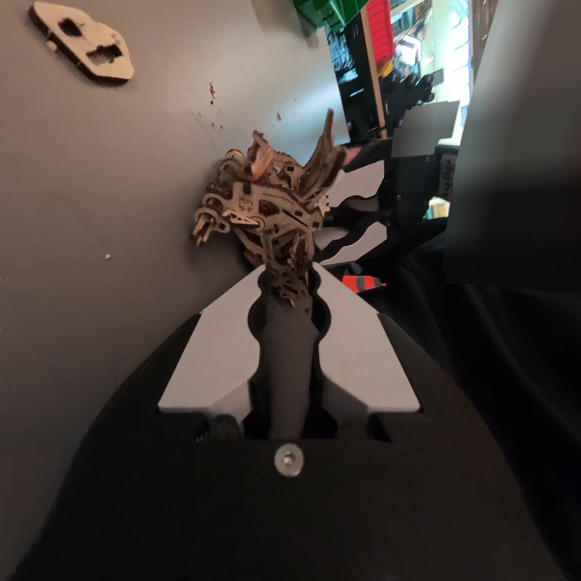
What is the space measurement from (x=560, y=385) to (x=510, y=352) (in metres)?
0.027

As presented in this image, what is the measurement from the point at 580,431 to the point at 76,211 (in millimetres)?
259

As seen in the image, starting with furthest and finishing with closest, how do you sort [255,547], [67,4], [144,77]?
[144,77] > [67,4] > [255,547]

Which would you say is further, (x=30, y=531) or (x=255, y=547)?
(x=30, y=531)

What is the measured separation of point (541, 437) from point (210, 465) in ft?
0.635

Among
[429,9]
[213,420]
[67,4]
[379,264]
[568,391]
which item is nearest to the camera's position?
[213,420]

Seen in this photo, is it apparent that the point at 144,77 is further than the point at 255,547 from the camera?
Yes

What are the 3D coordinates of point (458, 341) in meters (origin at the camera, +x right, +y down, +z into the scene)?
(0.135, 0.041, 0.195)

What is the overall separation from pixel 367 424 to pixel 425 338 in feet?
0.587

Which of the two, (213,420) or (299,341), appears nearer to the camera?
(213,420)

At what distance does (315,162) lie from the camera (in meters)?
0.126

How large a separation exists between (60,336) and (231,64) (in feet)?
0.703

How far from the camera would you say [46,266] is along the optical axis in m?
0.073

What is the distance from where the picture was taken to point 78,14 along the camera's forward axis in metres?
0.087

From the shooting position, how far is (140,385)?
6.8 centimetres

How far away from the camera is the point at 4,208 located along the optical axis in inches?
2.64

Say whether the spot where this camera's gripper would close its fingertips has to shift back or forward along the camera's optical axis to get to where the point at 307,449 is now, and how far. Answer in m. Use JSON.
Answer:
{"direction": "back", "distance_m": 0.101}

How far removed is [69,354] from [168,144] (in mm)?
102

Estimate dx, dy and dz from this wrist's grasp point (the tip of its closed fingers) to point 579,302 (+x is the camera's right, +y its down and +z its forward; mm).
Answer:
(181, 23, 2)

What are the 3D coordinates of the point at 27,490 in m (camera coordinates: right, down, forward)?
(-0.069, 0.052, 0.064)

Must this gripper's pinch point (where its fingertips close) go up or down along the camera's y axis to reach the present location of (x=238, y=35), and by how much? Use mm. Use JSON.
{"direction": "up", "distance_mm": 192}

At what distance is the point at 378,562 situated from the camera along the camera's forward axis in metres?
0.038

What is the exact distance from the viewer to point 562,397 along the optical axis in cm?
13.7

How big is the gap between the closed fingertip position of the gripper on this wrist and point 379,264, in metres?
0.256

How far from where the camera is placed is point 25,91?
0.245 ft

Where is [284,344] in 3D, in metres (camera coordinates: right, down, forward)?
(-0.005, 0.043, 0.193)

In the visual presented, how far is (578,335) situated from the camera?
0.474 ft
